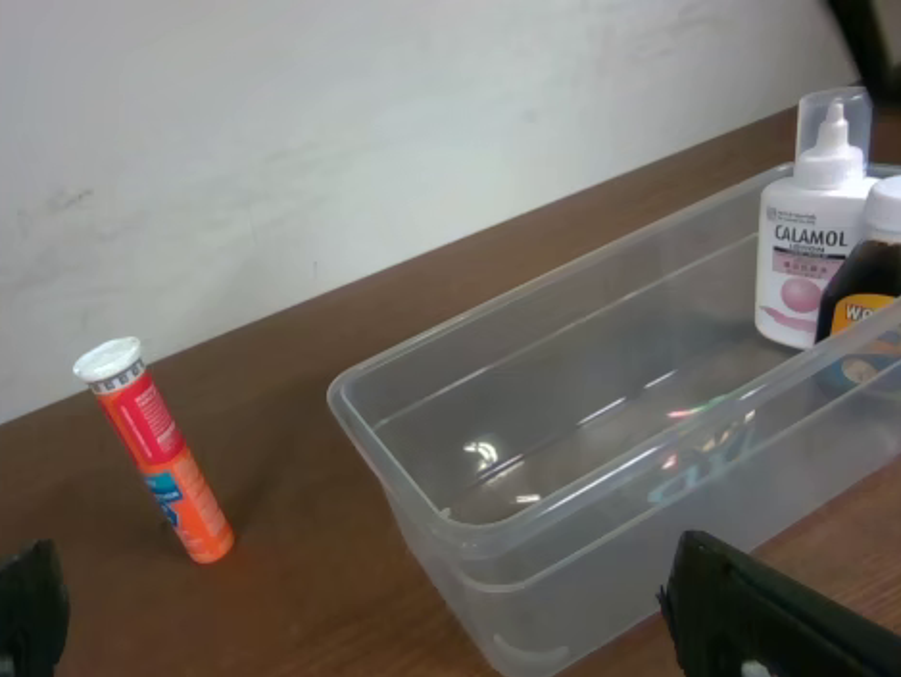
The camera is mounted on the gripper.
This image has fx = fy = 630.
Work out how far the gripper fingertips are from the container at pixel (590, 422). Give it in centimetres. A rough figure will do.
30
Camera distance of the bottle at pixel (813, 202)? Give it in centimetres. A rough figure will do.
32
The bottle at pixel (813, 202) sits on which side of the fingers, left or right?
right
